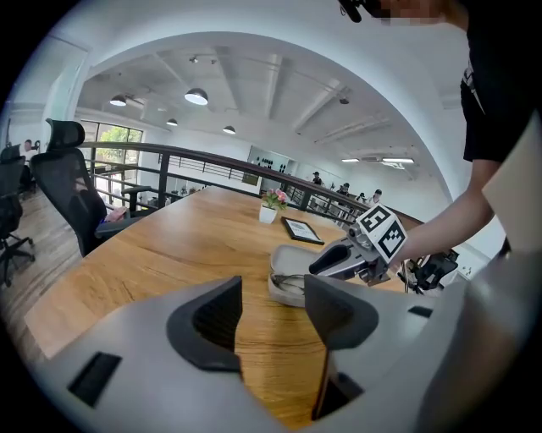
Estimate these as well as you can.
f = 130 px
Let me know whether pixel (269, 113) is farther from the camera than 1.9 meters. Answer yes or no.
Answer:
yes
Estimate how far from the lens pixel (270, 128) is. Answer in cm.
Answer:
486.6
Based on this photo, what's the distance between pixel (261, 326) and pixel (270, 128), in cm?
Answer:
610.0
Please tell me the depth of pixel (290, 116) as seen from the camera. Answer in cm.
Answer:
442.2
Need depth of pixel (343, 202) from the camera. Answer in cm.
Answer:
114.2
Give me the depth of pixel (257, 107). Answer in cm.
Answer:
428.3
